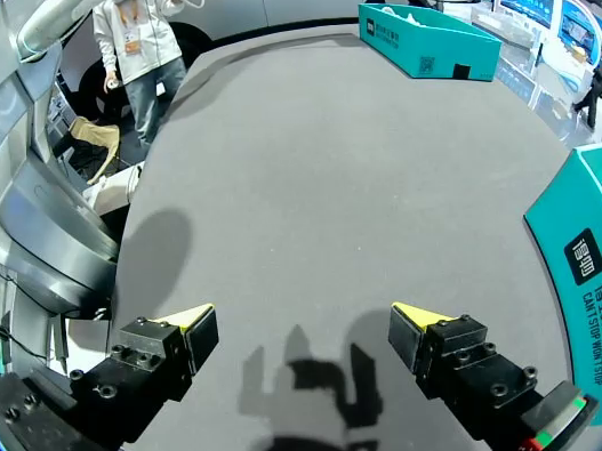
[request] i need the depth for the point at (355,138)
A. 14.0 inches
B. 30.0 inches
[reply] A. 14.0 inches
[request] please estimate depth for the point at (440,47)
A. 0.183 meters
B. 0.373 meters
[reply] B. 0.373 meters
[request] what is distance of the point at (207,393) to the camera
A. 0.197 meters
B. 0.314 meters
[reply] A. 0.197 meters
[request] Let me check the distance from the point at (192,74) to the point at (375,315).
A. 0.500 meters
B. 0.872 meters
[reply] B. 0.872 meters
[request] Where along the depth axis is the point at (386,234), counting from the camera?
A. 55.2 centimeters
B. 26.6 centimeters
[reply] B. 26.6 centimeters
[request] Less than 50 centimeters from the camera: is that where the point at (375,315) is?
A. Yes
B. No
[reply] A. Yes
